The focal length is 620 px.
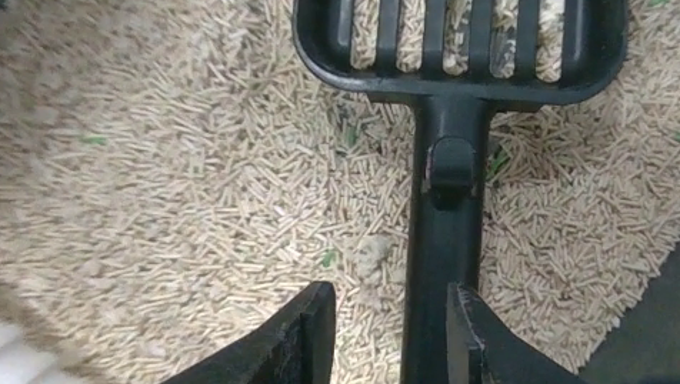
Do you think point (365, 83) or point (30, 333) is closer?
point (365, 83)

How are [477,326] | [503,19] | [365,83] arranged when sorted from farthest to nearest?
[503,19], [365,83], [477,326]

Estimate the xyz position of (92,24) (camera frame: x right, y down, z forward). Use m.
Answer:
(-0.079, -0.054, 0.213)

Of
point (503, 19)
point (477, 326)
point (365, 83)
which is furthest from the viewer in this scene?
point (503, 19)

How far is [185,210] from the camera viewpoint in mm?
214

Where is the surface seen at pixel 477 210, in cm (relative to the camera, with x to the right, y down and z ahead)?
(4.1, 0.5, 18.1)

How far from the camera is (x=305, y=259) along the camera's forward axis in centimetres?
21.5

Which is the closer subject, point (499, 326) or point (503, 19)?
point (499, 326)

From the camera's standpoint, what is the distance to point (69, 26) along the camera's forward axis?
215 mm

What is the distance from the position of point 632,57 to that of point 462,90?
7.3cm

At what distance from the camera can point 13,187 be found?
216mm

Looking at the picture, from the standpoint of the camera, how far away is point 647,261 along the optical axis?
0.696 ft

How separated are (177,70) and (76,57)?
1.29 inches

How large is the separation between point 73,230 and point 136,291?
29mm

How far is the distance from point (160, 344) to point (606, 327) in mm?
156

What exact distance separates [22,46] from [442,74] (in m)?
0.138

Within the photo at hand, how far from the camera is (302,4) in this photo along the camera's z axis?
0.194 metres

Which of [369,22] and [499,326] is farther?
[369,22]

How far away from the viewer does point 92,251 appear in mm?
216

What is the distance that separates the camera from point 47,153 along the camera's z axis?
21.5cm

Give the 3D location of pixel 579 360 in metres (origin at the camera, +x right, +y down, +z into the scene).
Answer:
(0.086, 0.061, 0.212)

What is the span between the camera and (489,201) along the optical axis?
217 millimetres

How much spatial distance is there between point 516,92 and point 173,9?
0.371ft
